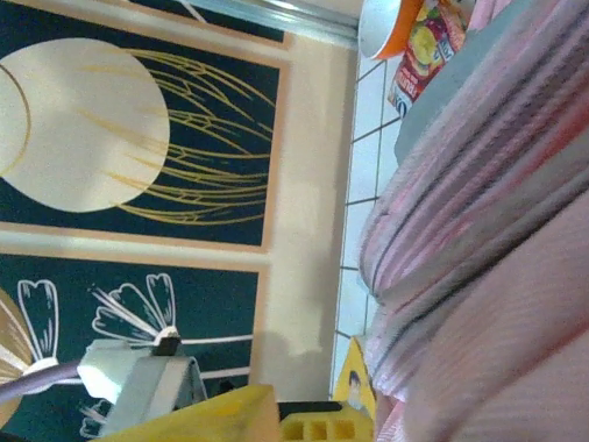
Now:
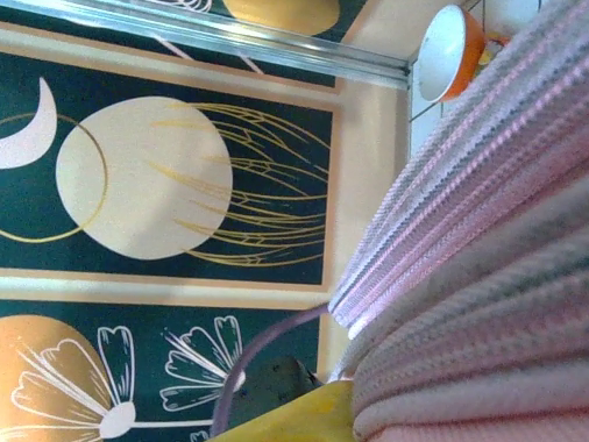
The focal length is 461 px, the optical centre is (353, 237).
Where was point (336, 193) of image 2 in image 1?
[280, 154]
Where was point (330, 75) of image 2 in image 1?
[278, 29]
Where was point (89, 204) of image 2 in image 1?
[9, 149]
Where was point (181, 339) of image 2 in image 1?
[109, 295]
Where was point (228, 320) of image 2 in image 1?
[161, 278]
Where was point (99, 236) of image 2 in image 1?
[20, 185]
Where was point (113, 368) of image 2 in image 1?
[35, 322]
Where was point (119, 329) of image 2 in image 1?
[42, 283]
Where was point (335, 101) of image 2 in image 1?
[284, 58]
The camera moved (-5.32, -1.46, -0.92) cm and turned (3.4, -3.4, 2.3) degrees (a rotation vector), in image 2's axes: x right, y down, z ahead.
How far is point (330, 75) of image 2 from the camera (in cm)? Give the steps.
In image 1: (278, 29)
Lens distortion: small
Without the rotation = (278, 29) rotated by (-3.4, 3.4, -2.3) degrees = (300, 65)
Shift in x = 300 - 330 = -30 px
Pixels from centre = 300 - 353 = -53 px
Depth = (focal length · move right - pixels from centre · move ahead) / shift = (461 · (-5.32) - (-53) · (-0.92)) / (-30) = (-2452.52 - 48.76) / (-30) = -2501.28 / (-30) = 83.4 cm
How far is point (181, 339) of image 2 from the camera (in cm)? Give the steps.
In image 1: (109, 295)
Lens distortion: small
Without the rotation = (109, 295) rotated by (-3.4, 3.4, -2.3) degrees = (144, 330)
Shift in x = 144 - 181 = -37 px
Pixels from centre = 144 - 353 = -209 px
Depth = (focal length · move right - pixels from centre · move ahead) / shift = (461 · (-5.32) - (-209) · (-0.92)) / (-37) = (-2452.52 - 192.28) / (-37) = -2644.8 / (-37) = 71.5 cm
